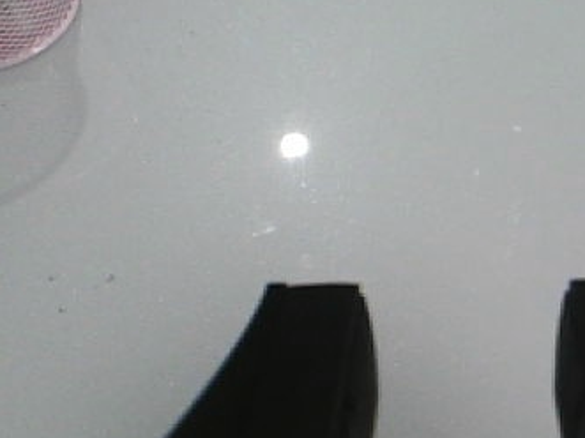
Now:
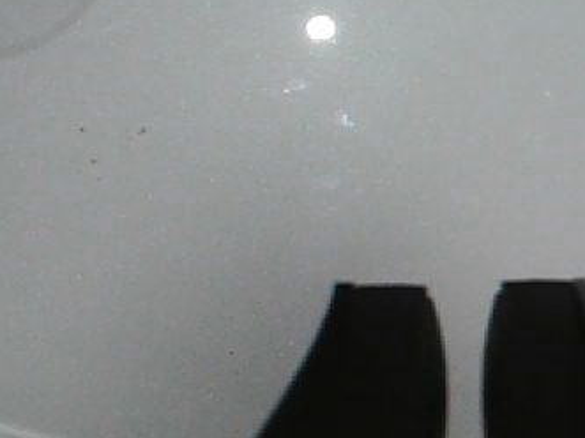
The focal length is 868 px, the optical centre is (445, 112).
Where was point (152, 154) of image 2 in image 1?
[128, 301]
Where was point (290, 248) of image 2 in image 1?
hidden
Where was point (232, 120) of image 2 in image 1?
[209, 263]
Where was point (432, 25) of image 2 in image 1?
[407, 158]
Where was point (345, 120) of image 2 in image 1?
[323, 258]
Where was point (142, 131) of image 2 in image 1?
[118, 278]
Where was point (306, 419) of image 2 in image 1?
on the gripper
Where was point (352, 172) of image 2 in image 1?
hidden
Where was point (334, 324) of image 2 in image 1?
on the gripper
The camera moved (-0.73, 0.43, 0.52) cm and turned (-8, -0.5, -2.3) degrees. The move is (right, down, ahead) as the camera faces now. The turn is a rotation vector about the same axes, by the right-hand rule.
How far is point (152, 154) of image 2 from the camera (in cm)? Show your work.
In image 1: (128, 301)
Lens distortion: small
Without the rotation = (128, 301) rotated by (8, 0.5, 2.3) degrees = (138, 164)
Disparity in x = 138 - 152 = -14 px
Pixels from centre = 138 - 445 = -307 px
Depth = (focal length · move right - pixels from centre · move ahead) / disparity = (868 · (-0.73) - (-307) · 0.52) / (-14) = (-633.64 - (-159.64)) / (-14) = -474 / (-14) = 33.9 cm
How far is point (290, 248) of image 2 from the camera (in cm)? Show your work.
In image 1: hidden, so can't triangulate
Depth by eye ≈ 32.8 cm
